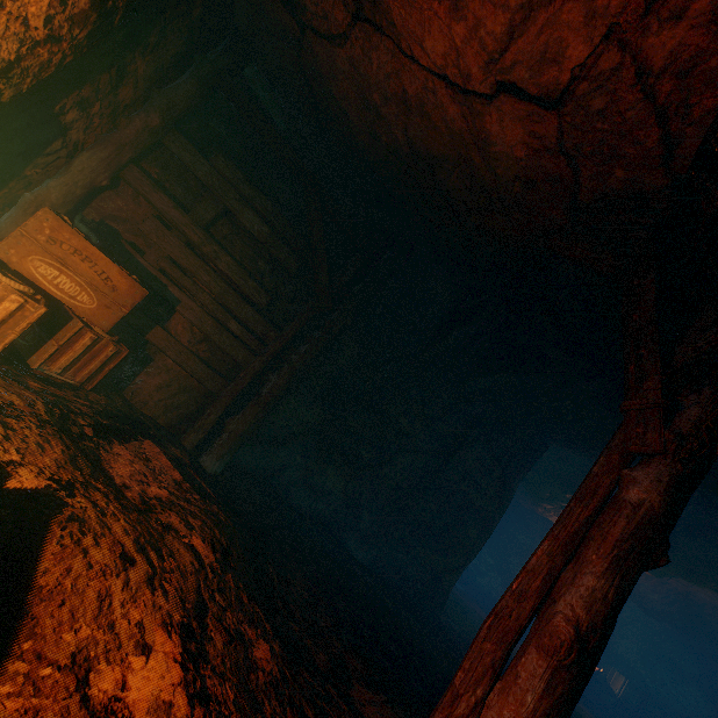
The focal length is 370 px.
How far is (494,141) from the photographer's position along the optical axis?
3.49 metres

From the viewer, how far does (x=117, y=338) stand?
4109 millimetres

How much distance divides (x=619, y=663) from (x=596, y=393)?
25.3 m

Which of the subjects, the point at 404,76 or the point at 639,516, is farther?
the point at 404,76

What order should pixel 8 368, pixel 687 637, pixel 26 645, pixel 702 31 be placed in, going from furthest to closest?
pixel 687 637, pixel 8 368, pixel 702 31, pixel 26 645

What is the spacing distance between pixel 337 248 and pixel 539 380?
4.12 metres

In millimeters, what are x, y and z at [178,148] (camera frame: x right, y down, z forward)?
(-2356, -2751, 4875)

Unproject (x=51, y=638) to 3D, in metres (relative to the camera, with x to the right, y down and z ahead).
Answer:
(-1.33, 1.21, 1.61)

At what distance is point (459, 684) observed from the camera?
2.18 m

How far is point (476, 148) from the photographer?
12.1 feet

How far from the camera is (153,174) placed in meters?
5.04

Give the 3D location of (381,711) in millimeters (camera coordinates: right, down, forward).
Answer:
(188, 2897, 3041)

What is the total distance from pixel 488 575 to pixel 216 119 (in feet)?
83.2

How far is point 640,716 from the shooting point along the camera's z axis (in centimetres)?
1767

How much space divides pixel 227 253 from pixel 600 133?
172 inches

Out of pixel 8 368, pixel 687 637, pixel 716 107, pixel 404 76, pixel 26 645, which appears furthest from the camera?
pixel 687 637

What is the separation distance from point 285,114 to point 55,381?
15.4 feet

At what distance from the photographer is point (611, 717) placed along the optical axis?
1682 cm

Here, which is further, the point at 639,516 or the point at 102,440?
the point at 102,440

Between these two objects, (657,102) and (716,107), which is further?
(657,102)

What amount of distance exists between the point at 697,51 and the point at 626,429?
236 centimetres

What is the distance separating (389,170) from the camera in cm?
500

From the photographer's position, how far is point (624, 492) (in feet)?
7.83
